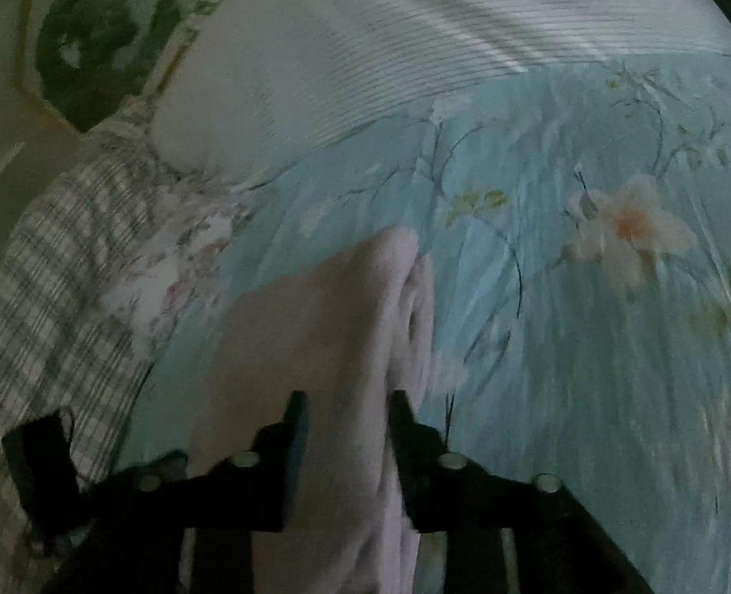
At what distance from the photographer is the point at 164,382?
464mm

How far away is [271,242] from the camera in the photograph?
467 millimetres

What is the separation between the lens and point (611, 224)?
172 mm

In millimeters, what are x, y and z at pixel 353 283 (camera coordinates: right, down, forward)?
(-8, -9, 220)

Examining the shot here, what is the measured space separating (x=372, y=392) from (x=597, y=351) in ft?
0.417

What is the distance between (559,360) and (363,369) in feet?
0.369

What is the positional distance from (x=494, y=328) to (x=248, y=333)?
0.713ft

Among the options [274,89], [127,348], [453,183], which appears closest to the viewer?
[453,183]

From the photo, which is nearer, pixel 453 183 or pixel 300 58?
pixel 453 183

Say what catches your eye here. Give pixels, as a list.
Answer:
- plaid cloth [52, 297]

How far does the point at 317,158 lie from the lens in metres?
0.512

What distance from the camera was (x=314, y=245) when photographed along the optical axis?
39.1 centimetres

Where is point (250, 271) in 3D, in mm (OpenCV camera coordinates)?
(-174, -41, 468)

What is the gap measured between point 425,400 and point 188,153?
0.728 m

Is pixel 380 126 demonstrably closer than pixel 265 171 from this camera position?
Yes

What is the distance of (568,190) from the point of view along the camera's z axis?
0.690 feet

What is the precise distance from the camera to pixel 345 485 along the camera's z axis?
0.432 ft

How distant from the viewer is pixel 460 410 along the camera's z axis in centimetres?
17.9
